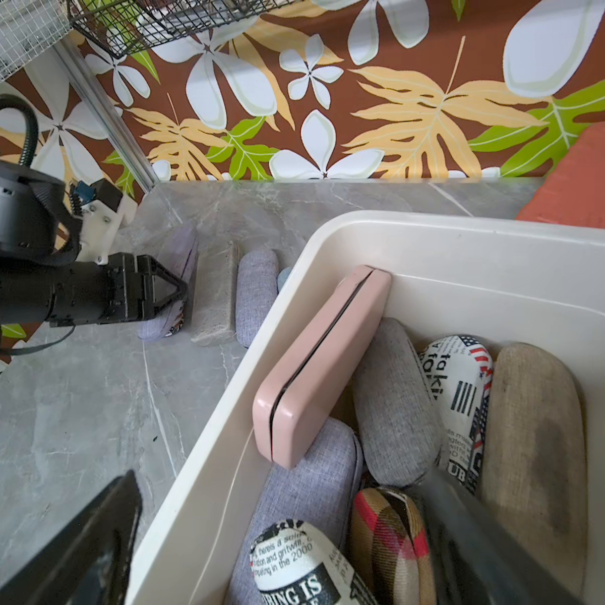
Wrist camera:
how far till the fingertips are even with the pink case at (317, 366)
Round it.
Looks like 11 cm.
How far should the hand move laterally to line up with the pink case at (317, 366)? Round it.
Around 3 cm to the right.
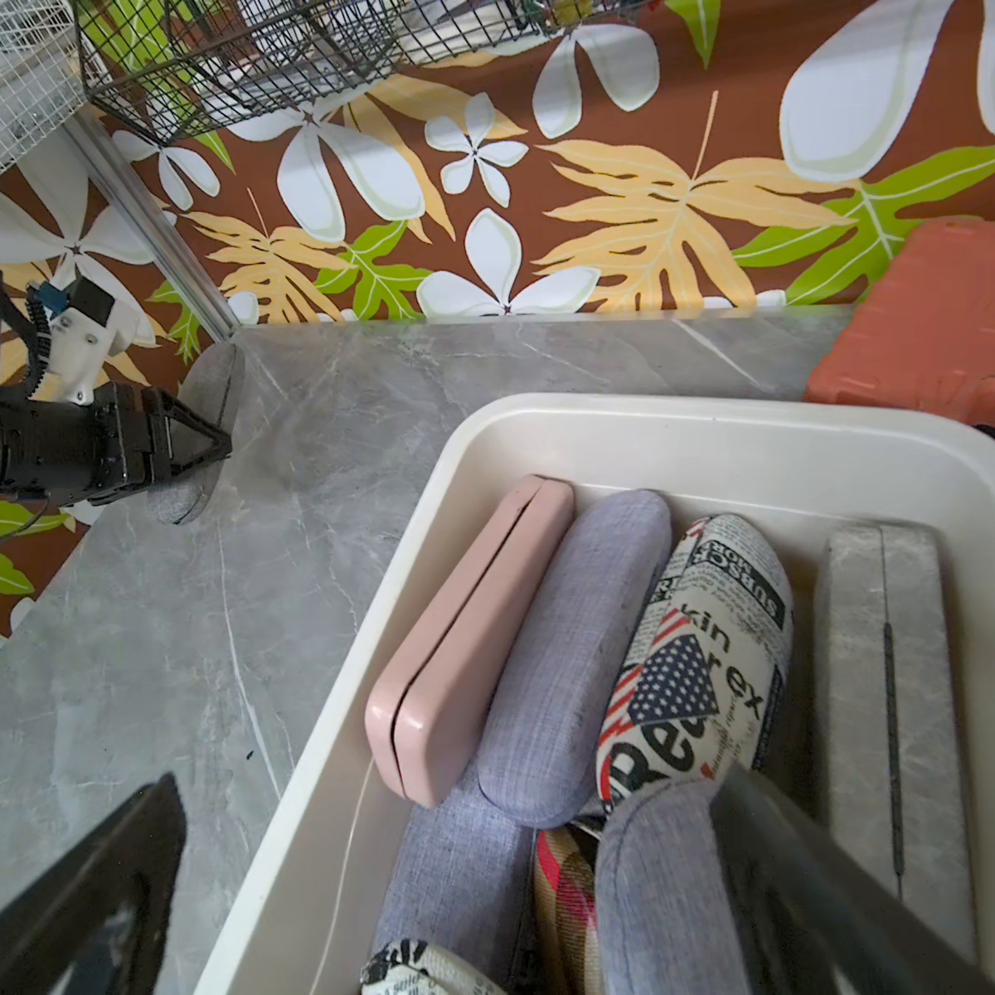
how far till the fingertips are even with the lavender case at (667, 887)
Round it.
Looks like 3 cm.
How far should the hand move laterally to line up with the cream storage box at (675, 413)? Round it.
Around 11 cm to the right.
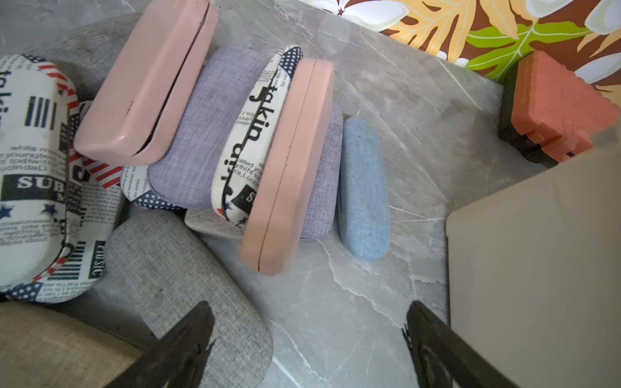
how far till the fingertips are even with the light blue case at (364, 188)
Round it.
Looks like 15 cm.
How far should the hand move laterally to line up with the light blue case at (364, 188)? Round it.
Around 6 cm to the right.
